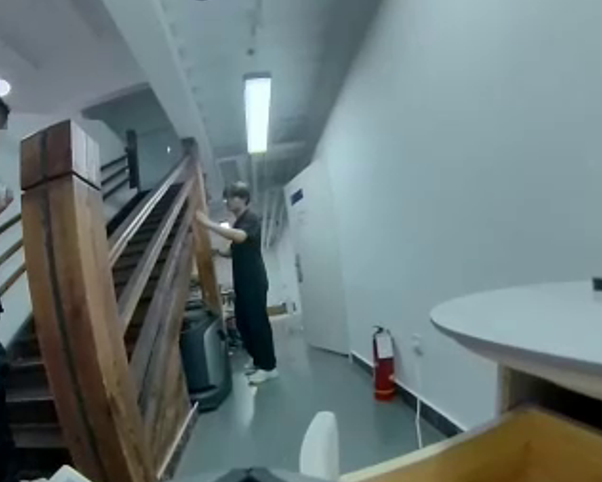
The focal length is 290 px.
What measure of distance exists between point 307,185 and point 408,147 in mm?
1704

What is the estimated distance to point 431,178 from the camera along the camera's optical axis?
128.4 cm

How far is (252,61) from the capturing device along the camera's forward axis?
220.7cm

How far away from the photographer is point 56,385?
460 millimetres

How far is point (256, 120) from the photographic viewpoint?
2.464 m

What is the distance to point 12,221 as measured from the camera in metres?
1.661

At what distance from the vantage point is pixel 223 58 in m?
2.092

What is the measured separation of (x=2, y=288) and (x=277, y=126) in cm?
296.0

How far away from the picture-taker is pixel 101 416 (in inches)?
18.45

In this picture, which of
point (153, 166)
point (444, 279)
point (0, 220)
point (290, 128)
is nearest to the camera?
point (444, 279)

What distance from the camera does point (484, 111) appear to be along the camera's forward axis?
36.56 inches

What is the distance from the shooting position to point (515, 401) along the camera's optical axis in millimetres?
291

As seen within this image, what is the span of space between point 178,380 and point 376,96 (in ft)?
6.395

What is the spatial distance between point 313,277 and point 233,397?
1.557 meters

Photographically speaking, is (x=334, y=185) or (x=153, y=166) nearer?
(x=334, y=185)

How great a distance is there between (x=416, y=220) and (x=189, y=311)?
4.998 feet

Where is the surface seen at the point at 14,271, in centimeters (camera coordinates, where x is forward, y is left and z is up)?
(158.2, 215.7, -7.8)

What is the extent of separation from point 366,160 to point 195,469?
2.011 m

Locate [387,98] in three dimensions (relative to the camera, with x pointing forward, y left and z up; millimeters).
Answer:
(1546, -461, 764)

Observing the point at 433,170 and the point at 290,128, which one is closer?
the point at 433,170

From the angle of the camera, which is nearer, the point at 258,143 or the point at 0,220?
the point at 0,220

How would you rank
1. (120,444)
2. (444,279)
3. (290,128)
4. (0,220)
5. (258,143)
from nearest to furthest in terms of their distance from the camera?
1. (120,444)
2. (444,279)
3. (0,220)
4. (258,143)
5. (290,128)

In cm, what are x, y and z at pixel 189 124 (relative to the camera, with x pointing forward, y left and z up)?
(247.5, 93.9, 106.7)
